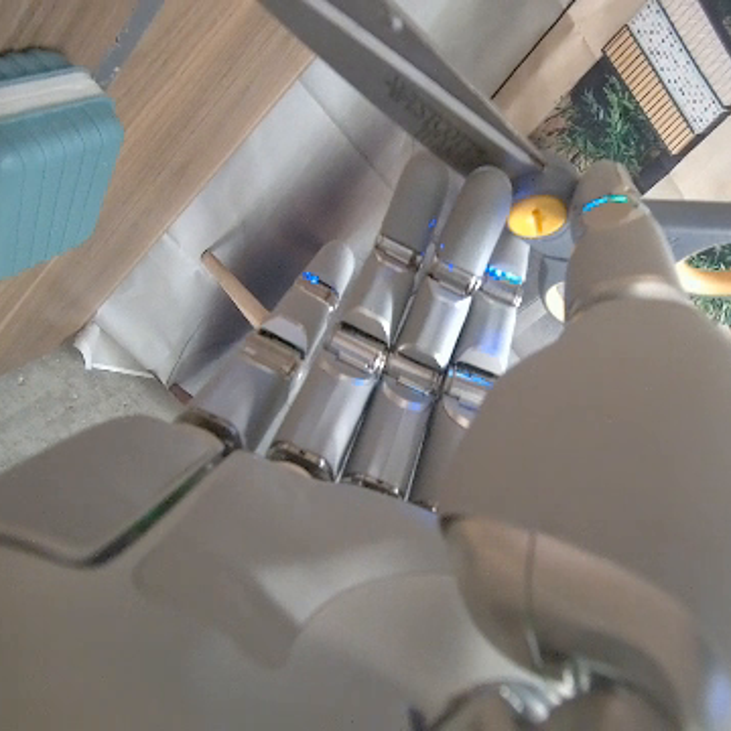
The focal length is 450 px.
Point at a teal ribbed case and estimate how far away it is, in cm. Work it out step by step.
Pixel: (19, 204)
Edges: (5, 56), (36, 262)
Size in pixels = sqrt((36 - 5)**2 + (262 - 56)**2) = 208 px
True size ~ 10.8 cm
Depth = focal length * true size / size in pixels = 450 * 10.8 / 208 = 23.4 cm
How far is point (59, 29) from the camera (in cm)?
22.8
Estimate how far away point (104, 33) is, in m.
0.25
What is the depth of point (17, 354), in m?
0.53
